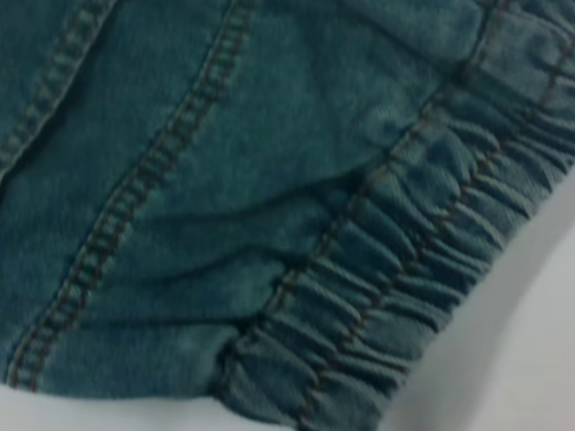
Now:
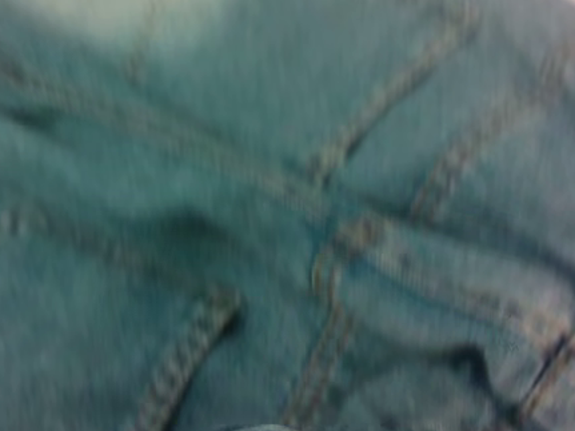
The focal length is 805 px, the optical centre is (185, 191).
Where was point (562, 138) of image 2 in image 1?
out of view
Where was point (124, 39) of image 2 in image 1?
out of view
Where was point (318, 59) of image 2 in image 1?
out of view
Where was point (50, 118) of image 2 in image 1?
out of view
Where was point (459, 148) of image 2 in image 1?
out of view
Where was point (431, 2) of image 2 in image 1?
out of view
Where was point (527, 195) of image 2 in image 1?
out of view
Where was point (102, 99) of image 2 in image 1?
out of view
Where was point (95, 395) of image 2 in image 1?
out of view
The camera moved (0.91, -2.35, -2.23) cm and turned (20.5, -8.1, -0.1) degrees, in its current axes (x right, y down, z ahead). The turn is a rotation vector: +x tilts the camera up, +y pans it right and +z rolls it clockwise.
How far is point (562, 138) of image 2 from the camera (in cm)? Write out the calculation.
Match in image 1: out of view, so can't triangulate
Depth by eye: about 29.4 cm
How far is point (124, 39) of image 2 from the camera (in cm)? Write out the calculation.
Match in image 1: out of view, so can't triangulate
Depth by eye: about 37.9 cm
